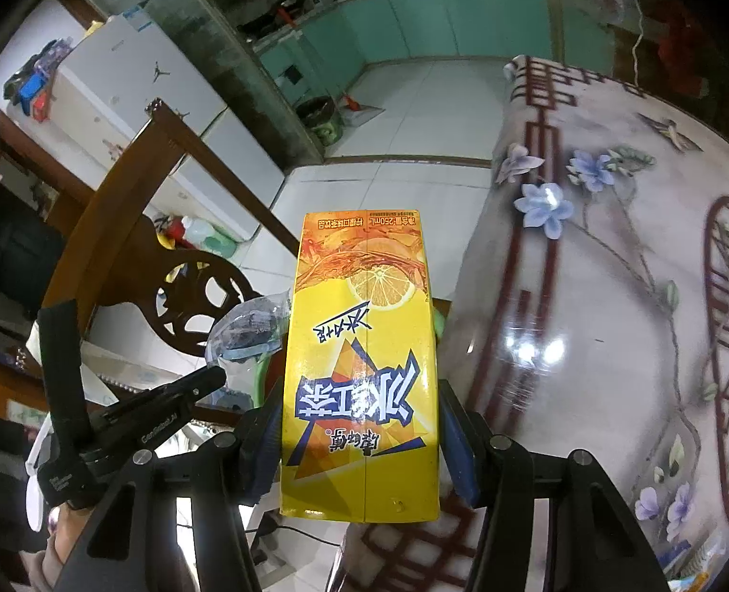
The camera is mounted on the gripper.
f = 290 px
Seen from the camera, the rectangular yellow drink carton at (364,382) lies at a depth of 9.9 cm.
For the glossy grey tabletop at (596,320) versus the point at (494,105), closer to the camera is the glossy grey tabletop at (596,320).
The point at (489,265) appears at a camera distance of 22.4 cm.
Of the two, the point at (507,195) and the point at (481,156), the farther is the point at (481,156).
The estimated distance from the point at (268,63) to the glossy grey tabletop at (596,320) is 188.3 cm.
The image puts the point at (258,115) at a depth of 132.5 cm.
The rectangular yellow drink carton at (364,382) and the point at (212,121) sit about 152.1 cm from each other.
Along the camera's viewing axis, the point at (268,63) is 124.0 cm out.
